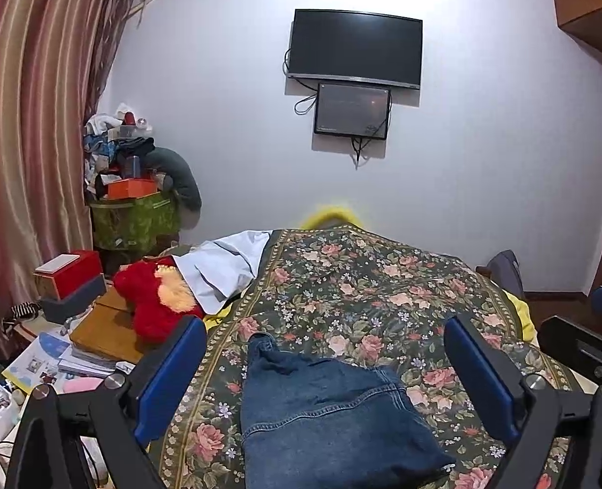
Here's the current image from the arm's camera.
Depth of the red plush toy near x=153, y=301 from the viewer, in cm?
64.2 cm.

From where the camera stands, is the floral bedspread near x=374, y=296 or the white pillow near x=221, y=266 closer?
The floral bedspread.

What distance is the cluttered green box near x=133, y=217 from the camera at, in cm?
146.3 cm.

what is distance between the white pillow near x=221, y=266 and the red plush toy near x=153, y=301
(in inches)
10.0 in.

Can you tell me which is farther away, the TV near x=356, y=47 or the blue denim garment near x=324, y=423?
The TV.

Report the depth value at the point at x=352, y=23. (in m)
1.337 m.

